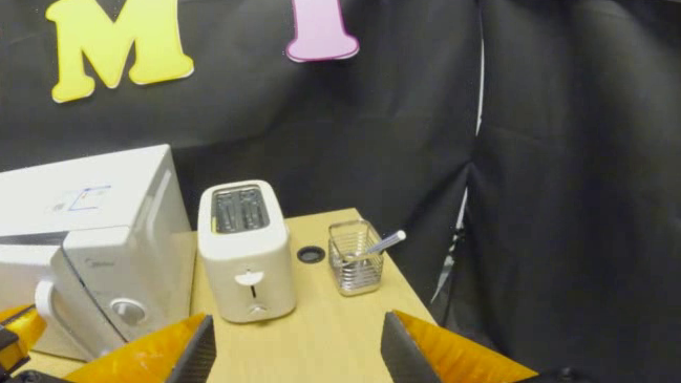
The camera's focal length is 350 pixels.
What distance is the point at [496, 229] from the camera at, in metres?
0.935 m
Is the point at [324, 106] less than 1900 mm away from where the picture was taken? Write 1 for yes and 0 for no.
1
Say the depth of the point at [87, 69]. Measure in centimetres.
57.3 cm
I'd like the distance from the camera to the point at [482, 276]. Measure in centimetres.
102.6 cm
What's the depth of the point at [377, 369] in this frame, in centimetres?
40.8 cm
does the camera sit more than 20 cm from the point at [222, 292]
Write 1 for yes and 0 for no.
1
